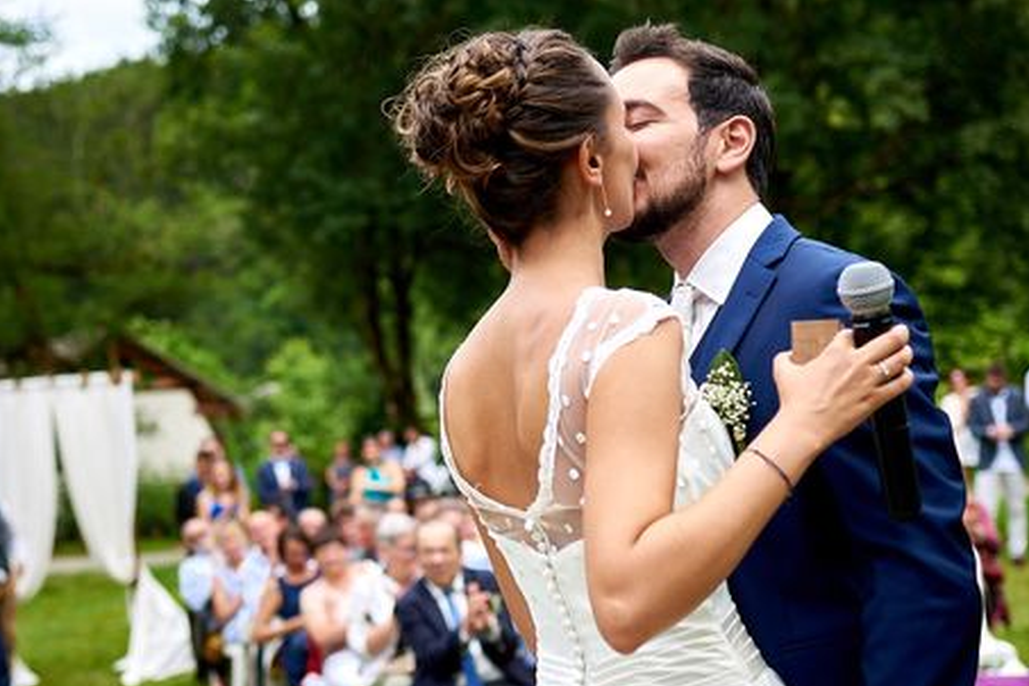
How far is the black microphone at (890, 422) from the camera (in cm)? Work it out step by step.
Edge pixels: (864, 260), (893, 516)
Actual size parallel to the image plane ≈ 32.2 cm
Size in the image = √((893 − 864)² + (516 − 260)²) = 258 px
Focal length ≈ 1420 px
Depth = focal length × actual size ÷ size in the image = 1420 × 32.2 ÷ 258 = 177.2 cm
